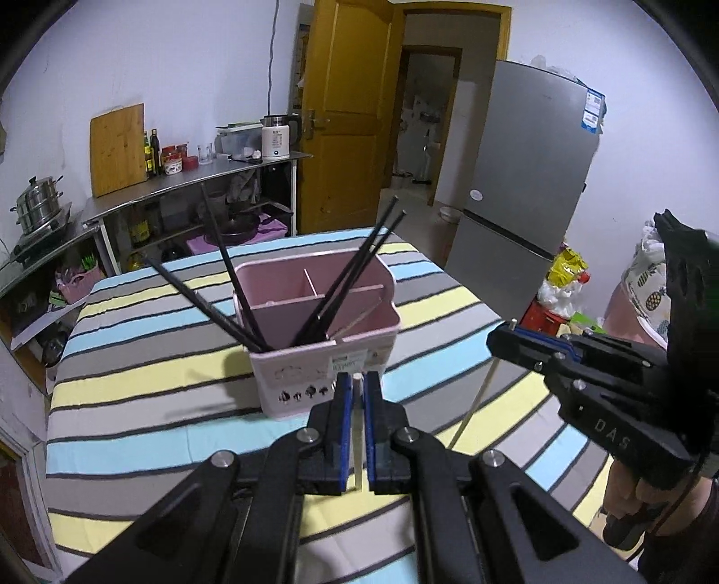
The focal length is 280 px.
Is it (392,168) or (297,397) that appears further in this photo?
(392,168)

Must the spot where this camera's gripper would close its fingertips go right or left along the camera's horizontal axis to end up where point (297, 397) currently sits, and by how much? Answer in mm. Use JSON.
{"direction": "left", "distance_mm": 60}

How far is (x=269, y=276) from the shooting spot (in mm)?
270

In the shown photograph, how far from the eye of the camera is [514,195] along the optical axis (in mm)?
949

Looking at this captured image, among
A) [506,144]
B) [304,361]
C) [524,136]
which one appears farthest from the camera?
[506,144]

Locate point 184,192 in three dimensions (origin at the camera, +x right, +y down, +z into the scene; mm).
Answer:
(-924, -625, 1183)

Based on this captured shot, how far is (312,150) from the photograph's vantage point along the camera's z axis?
1420 millimetres

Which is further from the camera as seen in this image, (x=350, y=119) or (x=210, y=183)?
(x=350, y=119)

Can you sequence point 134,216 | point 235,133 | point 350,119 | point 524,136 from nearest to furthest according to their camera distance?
1. point 524,136
2. point 134,216
3. point 235,133
4. point 350,119

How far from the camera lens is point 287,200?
149.5 centimetres

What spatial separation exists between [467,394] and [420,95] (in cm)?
411.6

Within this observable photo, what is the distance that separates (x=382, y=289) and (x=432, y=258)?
191.0 centimetres

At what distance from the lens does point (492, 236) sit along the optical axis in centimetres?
110.4

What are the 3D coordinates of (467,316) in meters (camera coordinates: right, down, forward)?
(0.182, 0.013, 0.426)

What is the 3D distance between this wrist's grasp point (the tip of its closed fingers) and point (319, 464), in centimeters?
6.1

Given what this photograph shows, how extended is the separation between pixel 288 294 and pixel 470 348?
0.264 metres

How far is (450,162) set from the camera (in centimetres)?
262.0

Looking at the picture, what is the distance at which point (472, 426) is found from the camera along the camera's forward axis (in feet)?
0.943

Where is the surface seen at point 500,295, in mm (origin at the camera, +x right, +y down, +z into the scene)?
(697, -61, 1205)

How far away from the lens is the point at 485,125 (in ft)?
2.870

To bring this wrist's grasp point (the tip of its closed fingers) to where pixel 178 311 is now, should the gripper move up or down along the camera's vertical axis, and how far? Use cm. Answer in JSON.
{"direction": "up", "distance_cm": 3.1}

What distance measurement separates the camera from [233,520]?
5.2 centimetres

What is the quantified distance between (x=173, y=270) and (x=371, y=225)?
202.3cm

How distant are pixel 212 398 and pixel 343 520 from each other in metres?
0.197

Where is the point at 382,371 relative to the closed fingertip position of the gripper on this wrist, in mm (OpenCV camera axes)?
(30, 34, 167)

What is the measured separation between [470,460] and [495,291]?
131.5 cm

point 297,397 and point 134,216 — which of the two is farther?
point 134,216
